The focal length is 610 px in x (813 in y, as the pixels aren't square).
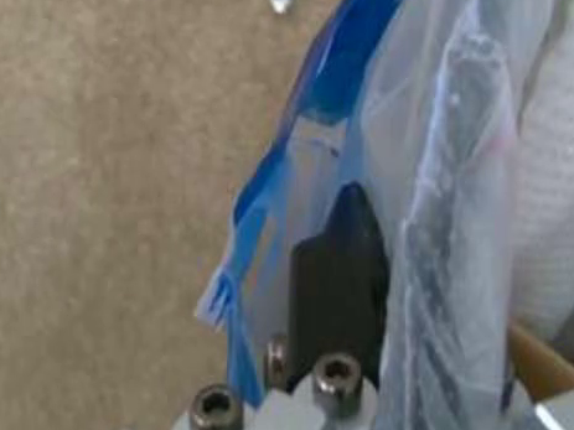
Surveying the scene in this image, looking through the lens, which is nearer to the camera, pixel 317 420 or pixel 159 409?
pixel 317 420

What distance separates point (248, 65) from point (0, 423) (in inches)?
10.09

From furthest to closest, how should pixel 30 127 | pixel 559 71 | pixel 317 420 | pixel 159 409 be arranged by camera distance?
pixel 30 127 → pixel 159 409 → pixel 559 71 → pixel 317 420

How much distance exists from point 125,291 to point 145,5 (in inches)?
7.09

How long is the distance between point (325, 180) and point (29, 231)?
1.043ft

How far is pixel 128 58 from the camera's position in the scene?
0.47 m

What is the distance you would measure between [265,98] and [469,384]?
0.39 meters

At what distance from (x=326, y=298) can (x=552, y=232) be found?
52 millimetres

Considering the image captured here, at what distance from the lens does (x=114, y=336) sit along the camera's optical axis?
0.40m

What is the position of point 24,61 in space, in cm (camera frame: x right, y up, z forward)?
(-19.6, 8.6, 46.3)

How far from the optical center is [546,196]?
125 millimetres

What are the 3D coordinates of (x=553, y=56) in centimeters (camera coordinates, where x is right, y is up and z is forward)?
(5.0, 2.2, 11.1)

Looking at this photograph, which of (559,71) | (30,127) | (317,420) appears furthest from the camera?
(30,127)

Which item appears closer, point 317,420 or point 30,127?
point 317,420

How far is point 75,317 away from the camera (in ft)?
1.33

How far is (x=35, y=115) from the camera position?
0.45 meters

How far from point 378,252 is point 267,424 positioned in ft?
0.17

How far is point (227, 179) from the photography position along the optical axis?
0.45m

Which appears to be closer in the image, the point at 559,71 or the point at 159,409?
the point at 559,71

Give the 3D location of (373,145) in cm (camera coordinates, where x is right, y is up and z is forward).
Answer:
(2.1, 1.2, 14.3)

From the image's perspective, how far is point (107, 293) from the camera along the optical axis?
1.350 ft

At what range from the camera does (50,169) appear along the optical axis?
0.44 meters

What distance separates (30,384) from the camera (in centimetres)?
38.8
